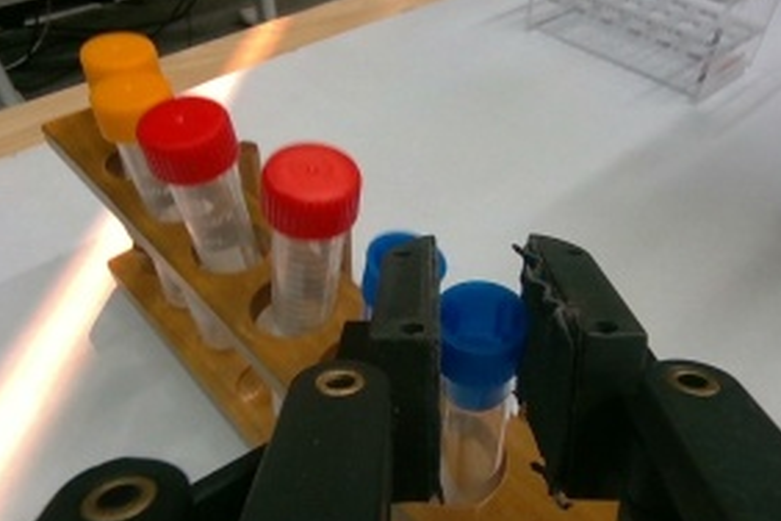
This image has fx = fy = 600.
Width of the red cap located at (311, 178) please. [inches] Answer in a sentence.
The real width of the red cap located at (311, 178) is roughly 0.8 in.
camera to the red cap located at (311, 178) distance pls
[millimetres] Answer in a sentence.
In this image, the depth of the red cap located at (311, 178) is roughly 125 mm.
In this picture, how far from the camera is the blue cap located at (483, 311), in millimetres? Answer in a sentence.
The camera sees the blue cap located at (483, 311) at a depth of 95 mm.
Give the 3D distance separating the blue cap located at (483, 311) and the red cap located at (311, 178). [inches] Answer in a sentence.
The real-world distance between the blue cap located at (483, 311) and the red cap located at (311, 178) is approximately 2.0 in.
